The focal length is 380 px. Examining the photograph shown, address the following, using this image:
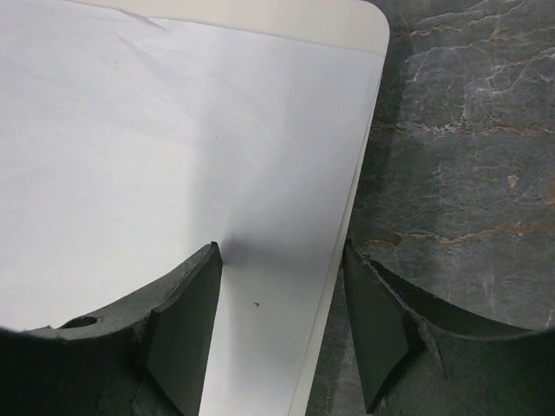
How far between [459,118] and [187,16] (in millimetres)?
126

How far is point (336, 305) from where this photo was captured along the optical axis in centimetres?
16.7

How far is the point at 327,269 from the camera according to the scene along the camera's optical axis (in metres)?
0.162

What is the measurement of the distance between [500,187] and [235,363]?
13.6cm

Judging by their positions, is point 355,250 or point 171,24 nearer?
point 355,250

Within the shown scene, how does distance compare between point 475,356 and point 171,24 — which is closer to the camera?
point 475,356

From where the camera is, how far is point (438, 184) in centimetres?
15.6

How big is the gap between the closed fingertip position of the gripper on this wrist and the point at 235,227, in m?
0.027

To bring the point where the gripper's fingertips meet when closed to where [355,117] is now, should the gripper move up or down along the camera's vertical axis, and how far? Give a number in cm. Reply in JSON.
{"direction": "up", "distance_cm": 5.5}

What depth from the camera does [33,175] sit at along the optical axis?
18.0 centimetres

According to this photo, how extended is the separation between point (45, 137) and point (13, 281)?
0.072m

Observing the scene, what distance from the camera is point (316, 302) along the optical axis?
16.3cm

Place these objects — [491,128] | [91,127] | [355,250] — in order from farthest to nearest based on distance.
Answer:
1. [91,127]
2. [491,128]
3. [355,250]

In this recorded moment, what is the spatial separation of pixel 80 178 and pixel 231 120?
0.077 metres

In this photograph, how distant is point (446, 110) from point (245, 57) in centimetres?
8.8

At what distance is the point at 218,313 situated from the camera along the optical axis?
16.8cm

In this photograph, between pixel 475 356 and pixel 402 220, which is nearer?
pixel 475 356

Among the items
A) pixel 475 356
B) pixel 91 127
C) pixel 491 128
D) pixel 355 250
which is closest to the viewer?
pixel 475 356

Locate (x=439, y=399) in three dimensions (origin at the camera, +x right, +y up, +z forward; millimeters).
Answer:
(27, -31, 61)

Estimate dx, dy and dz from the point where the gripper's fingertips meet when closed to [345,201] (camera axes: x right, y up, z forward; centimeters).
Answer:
(2.8, 2.0, 1.0)

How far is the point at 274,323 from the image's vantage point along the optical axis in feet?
0.542

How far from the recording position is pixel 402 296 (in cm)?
8.9

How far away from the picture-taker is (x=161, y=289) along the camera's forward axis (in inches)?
3.78

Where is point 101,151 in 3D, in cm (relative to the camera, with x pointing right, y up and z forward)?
(-8.1, 2.6, 17.4)

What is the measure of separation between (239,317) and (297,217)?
0.052 m

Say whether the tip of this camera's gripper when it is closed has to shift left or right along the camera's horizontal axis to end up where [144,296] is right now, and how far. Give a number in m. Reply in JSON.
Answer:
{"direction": "left", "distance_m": 0.034}

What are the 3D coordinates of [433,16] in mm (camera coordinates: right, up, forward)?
(65, 79, 153)
